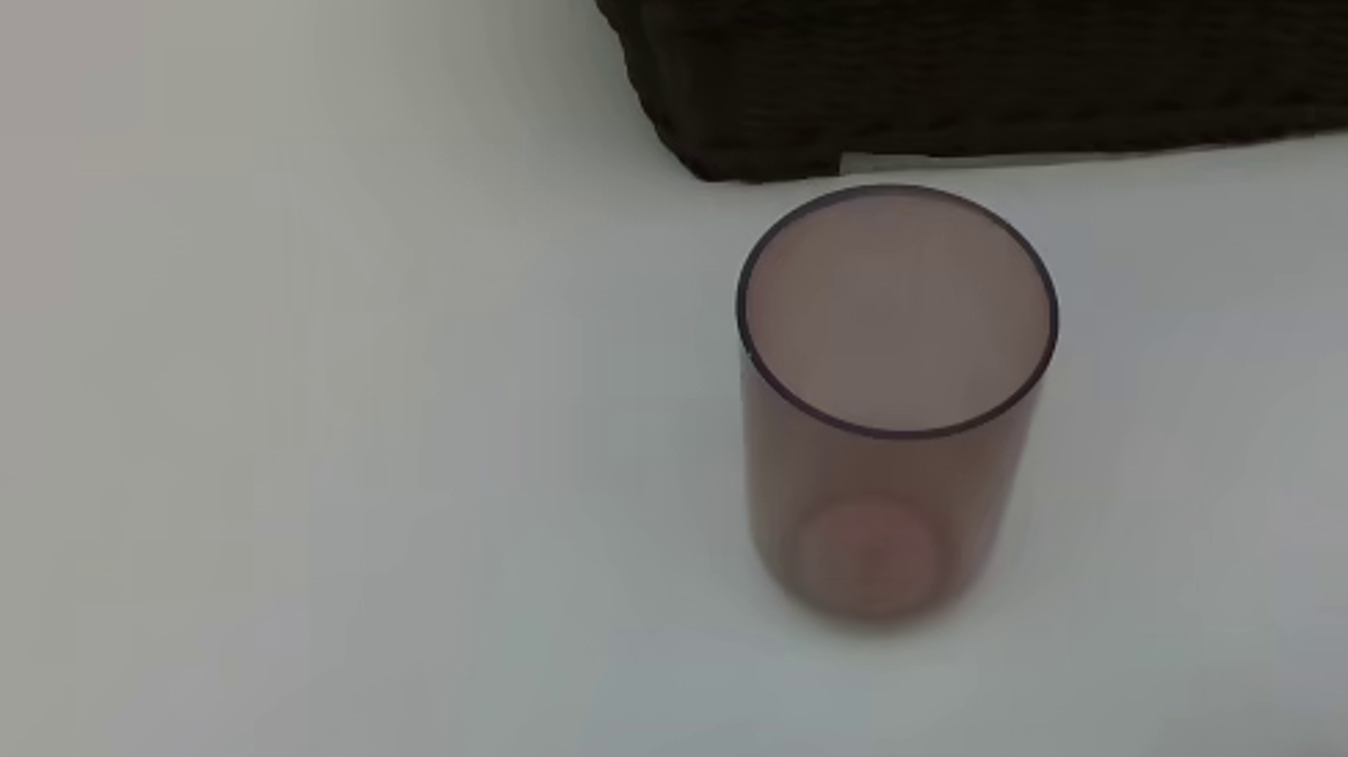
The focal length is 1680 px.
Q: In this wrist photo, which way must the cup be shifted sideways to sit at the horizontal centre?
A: Left
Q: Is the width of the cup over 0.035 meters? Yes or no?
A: Yes
